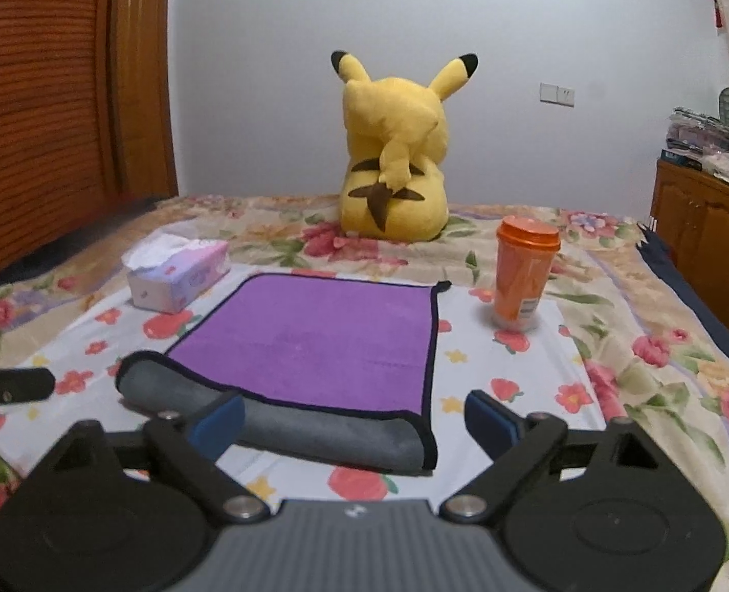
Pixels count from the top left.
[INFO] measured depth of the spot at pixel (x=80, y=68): 65.0 centimetres
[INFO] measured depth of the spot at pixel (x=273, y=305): 50.3 centimetres
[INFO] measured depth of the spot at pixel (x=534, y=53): 132.7 centimetres
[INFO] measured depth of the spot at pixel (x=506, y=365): 39.7 centimetres
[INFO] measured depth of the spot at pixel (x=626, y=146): 140.3 centimetres
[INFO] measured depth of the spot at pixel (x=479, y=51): 138.1 centimetres
